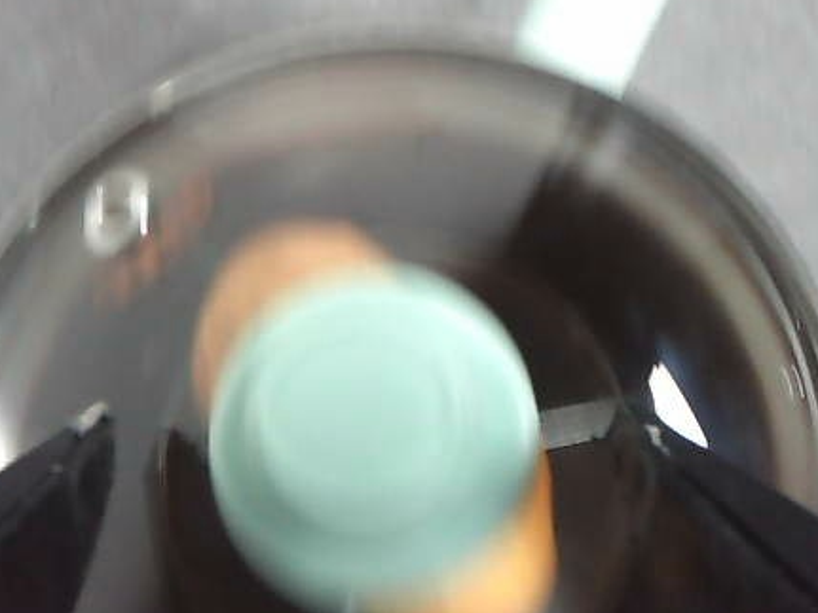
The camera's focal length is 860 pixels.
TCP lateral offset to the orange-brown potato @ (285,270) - left by 1.7 cm
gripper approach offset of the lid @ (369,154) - 6.9 cm
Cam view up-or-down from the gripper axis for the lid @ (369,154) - up
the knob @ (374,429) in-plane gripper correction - right by 0.0 cm / up by 0.8 cm
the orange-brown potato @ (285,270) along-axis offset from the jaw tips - 5.2 cm
